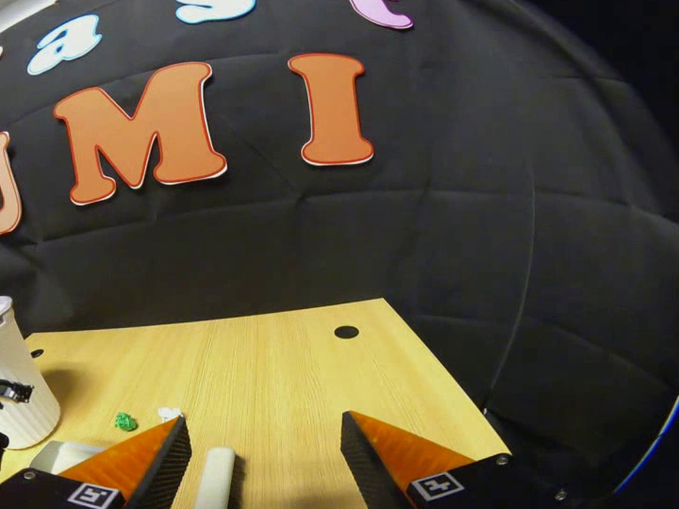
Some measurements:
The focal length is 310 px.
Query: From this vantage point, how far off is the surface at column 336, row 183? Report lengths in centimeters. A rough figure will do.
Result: 65 centimeters
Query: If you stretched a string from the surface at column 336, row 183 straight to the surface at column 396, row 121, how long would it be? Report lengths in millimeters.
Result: 235 millimeters
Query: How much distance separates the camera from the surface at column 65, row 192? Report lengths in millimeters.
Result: 459 millimeters
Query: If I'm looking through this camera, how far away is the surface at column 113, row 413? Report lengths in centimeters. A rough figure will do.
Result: 33 centimeters
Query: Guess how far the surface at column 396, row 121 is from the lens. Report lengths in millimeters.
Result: 646 millimeters
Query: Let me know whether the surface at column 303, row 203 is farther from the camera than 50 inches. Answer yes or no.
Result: No
